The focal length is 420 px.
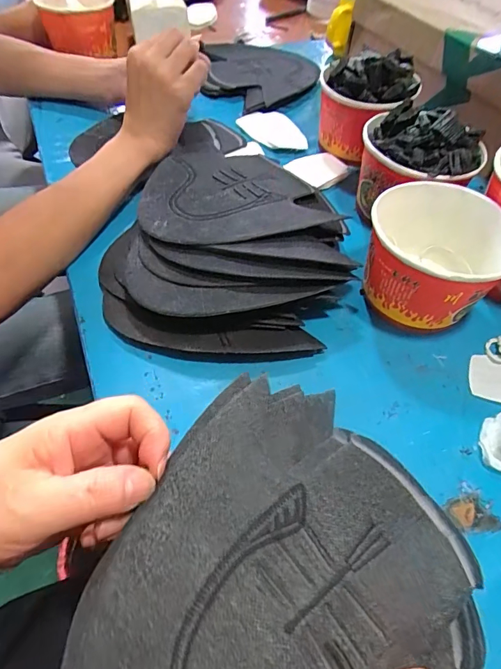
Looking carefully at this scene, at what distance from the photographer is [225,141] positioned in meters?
0.553

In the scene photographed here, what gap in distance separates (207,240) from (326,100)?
10.69 inches

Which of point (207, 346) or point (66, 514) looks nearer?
point (66, 514)

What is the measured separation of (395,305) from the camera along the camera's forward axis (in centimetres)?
36.5

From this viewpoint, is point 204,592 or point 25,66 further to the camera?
point 25,66

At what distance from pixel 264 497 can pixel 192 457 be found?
0.138ft

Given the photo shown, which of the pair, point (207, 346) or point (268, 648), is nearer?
point (268, 648)

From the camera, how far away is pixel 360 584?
194 millimetres

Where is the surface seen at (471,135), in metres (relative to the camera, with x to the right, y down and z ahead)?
(0.228, -0.205, 0.433)

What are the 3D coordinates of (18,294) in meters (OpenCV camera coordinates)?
(-0.203, -0.035, 0.369)

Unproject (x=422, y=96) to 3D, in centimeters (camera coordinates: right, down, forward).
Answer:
(23.5, -32.6, 57.6)

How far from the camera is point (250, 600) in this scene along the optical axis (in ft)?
0.613

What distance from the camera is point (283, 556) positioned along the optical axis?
198mm

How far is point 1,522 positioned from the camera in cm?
17.8

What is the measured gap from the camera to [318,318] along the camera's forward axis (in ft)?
1.261

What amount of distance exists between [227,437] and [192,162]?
0.317 metres

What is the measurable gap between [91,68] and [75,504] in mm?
575

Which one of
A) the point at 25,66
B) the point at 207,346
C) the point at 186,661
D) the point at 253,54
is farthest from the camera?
the point at 253,54

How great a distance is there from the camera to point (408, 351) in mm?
373

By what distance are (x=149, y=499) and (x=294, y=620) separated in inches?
3.37

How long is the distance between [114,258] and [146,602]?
0.298 metres

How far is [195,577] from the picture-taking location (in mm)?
191

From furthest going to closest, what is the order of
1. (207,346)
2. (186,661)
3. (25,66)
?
(25,66), (207,346), (186,661)
